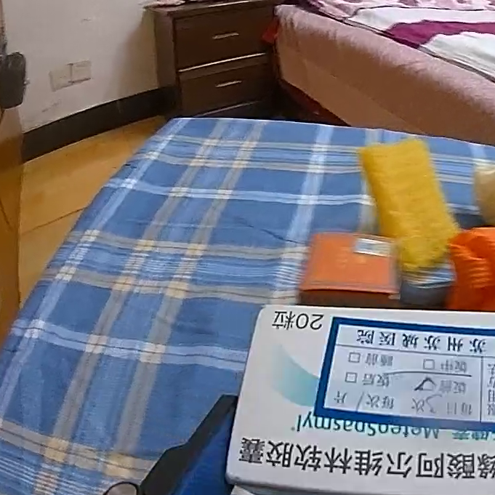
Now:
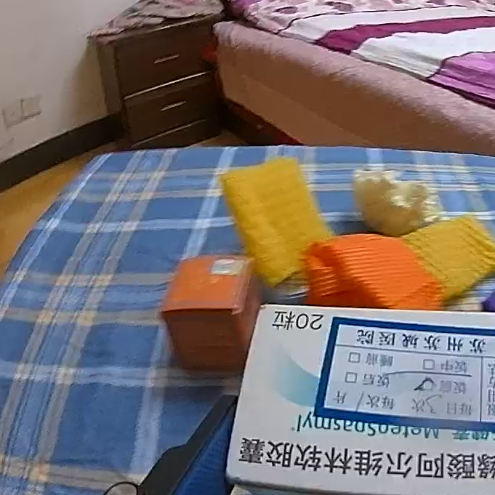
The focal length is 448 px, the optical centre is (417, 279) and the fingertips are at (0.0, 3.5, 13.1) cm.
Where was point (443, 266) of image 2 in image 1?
out of view
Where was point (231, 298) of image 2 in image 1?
[384, 281]
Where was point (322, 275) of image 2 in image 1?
[474, 267]
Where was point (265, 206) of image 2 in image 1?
[402, 187]
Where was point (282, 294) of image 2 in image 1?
[415, 282]
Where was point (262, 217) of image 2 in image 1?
[399, 199]
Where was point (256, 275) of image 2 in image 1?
[396, 260]
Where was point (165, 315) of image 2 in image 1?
[304, 293]
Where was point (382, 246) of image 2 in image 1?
out of view
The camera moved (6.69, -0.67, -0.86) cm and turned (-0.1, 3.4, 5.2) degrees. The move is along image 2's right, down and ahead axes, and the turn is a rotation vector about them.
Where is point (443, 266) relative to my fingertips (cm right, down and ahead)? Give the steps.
Same point in image 1: out of view, so can't triangulate
Estimated depth ≈ 30.6 cm
Right of the camera = (x - centre x) × depth / focal length = (443 - 417) × 30.6 / 448 = 1.8 cm
Down from the camera = (y - centre y) × depth / focal length = (266 - 279) × 30.6 / 448 = -0.9 cm
From the fingertips = (right, down, depth) - fingertips = (1.8, -0.9, 30.6) - (0.0, 3.5, 13.1) = (1.8, -4.4, 17.5) cm
Between the fingers? no
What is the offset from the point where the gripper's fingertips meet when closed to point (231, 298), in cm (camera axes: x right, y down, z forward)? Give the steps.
Same point in image 1: (384, 281)
Lens distortion: too large to triangulate
Estimated depth ≈ 20.9 cm
Right of the camera ≈ -9.3 cm
Down from the camera ≈ 1.0 cm
From the fingertips = (right, down, depth) - fingertips = (-9.3, 1.0, 20.9) - (0.0, 3.5, 13.1) = (-9.3, -2.5, 7.8) cm
Between the fingers? no
